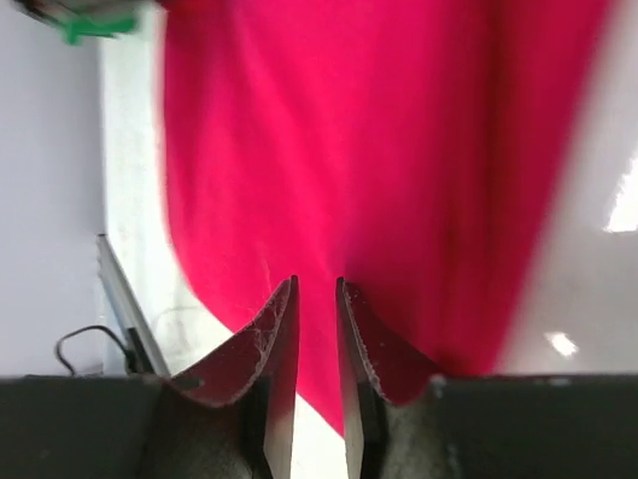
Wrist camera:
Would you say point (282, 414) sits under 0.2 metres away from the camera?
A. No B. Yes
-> B
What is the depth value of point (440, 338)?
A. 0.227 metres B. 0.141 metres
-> B
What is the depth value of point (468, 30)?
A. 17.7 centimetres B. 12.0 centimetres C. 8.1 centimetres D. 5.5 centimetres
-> B
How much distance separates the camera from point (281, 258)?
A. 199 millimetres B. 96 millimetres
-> A
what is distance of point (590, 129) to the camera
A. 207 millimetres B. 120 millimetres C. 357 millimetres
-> B
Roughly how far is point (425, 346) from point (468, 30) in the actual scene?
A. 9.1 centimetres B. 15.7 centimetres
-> A
